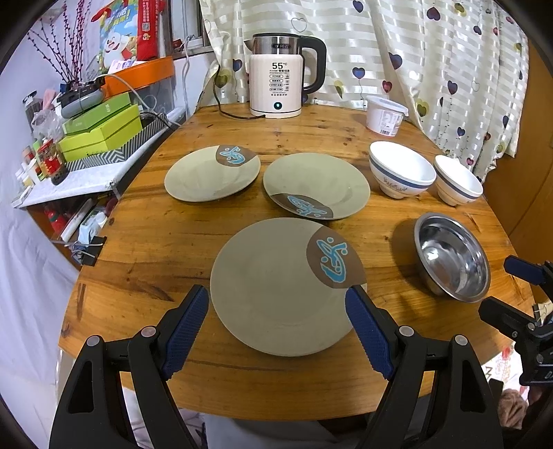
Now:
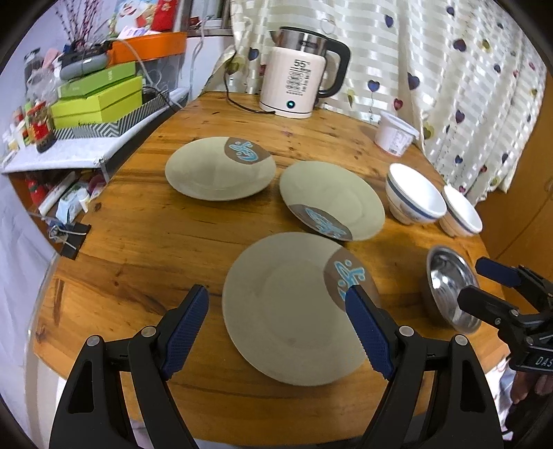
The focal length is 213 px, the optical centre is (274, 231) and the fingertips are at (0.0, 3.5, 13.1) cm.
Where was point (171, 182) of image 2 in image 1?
[170, 191]
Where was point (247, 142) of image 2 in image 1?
[236, 147]
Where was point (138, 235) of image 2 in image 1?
[146, 239]
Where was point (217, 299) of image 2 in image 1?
[208, 282]
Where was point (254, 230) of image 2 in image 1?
[242, 222]
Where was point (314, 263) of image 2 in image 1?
[296, 244]
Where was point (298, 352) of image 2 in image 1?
[284, 327]
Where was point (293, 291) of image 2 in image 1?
[276, 270]
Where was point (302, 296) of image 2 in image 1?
[284, 274]
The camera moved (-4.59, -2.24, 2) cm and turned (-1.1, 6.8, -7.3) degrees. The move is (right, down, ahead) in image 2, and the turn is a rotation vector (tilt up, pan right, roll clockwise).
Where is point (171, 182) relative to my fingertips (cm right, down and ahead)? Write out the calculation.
Same point in image 1: (170, 191)
Lens distortion: too large to triangulate
Depth by eye ≈ 23.0 cm
Right of the camera ≈ -12.4 cm
Down from the camera ≈ -5.9 cm
From the fingertips = (right, down, depth) - fingertips = (-12.4, -5.9, 23.0) - (0.0, 3.5, 13.1) = (-12.4, -9.4, 9.9) cm
Between the fingers? no
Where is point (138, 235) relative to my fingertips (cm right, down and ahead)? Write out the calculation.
Same point in image 1: (146, 239)
Lens distortion: too large to triangulate
Depth by eye ≈ 19.9 cm
Right of the camera ≈ -14.9 cm
Down from the camera ≈ 0.4 cm
From the fingertips = (right, down, depth) - fingertips = (-14.9, 0.4, 19.9) - (0.0, 3.5, 13.1) = (-14.9, -3.1, 6.8) cm
Between the fingers? no
